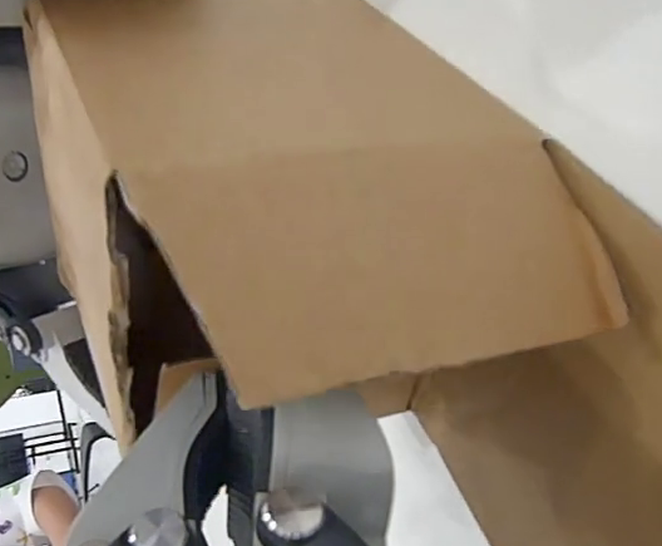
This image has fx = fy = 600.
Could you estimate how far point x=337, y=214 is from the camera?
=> Roughly 9.6 cm.
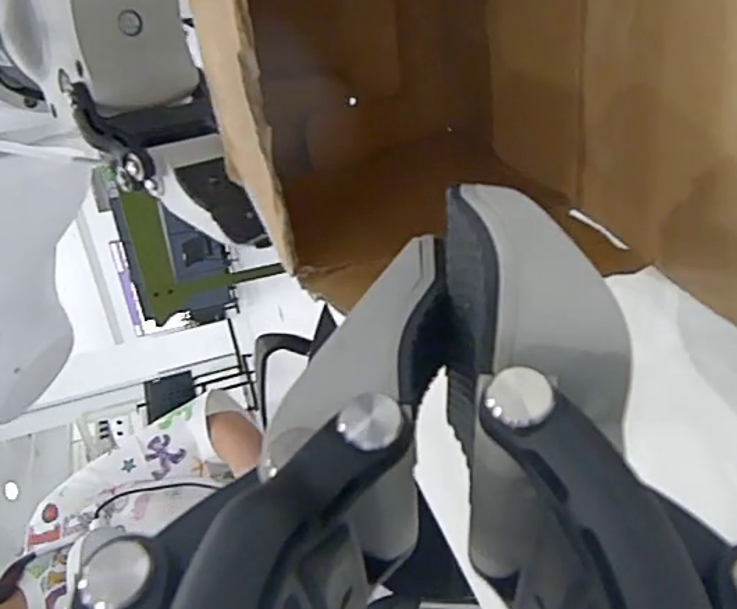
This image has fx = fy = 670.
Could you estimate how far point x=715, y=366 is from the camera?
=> Roughly 14.4 cm.
